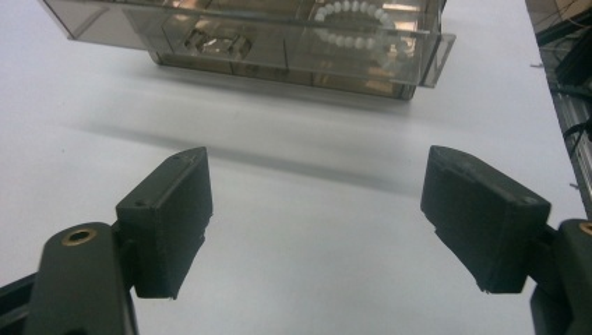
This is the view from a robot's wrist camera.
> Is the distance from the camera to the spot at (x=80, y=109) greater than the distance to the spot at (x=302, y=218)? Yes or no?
yes
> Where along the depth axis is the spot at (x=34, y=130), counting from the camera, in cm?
~24.8 cm
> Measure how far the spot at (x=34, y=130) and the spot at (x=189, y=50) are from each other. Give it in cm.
~17.8 cm
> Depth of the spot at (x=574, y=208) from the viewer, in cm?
~19.3 cm
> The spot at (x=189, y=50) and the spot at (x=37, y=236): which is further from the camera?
the spot at (x=37, y=236)
